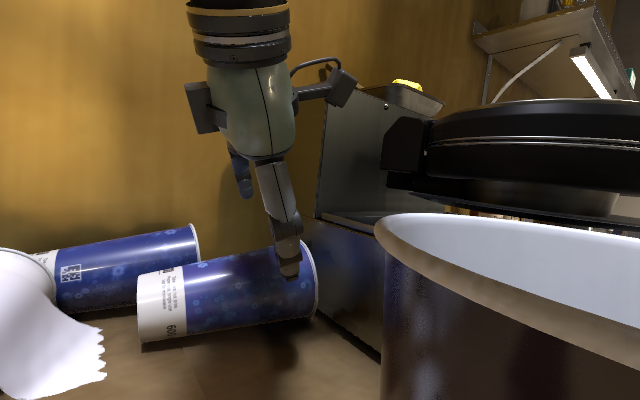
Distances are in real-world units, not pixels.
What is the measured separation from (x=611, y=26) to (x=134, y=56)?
2450 millimetres

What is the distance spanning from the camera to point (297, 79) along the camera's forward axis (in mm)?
464

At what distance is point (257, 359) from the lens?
0.835 feet

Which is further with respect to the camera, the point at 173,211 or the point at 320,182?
the point at 173,211

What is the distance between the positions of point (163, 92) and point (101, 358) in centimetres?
28.3

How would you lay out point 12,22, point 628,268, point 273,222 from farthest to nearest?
point 12,22, point 273,222, point 628,268

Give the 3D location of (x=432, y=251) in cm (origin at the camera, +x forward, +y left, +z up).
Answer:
(8.7, -3.3, -1.5)

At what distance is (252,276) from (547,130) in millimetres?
267

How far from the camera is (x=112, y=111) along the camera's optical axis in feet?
1.067

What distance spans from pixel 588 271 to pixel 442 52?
745 millimetres

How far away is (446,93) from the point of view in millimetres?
729

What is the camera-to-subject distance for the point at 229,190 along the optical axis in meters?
0.420

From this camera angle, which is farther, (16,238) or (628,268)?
(16,238)

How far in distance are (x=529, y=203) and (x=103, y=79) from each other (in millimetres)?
439

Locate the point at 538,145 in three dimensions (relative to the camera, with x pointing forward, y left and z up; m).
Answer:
(0.214, -0.159, 0.040)

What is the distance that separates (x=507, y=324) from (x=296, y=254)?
0.202 metres

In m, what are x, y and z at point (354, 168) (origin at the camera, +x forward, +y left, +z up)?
(0.369, -0.043, 0.040)

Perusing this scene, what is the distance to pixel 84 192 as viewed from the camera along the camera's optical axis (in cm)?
32.0

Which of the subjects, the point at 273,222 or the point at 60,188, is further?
the point at 60,188

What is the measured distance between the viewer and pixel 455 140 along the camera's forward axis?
26.2 cm

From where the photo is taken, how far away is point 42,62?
28.6 centimetres

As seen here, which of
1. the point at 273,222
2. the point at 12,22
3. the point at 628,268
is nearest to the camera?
the point at 628,268

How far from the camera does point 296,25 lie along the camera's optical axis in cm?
44.9
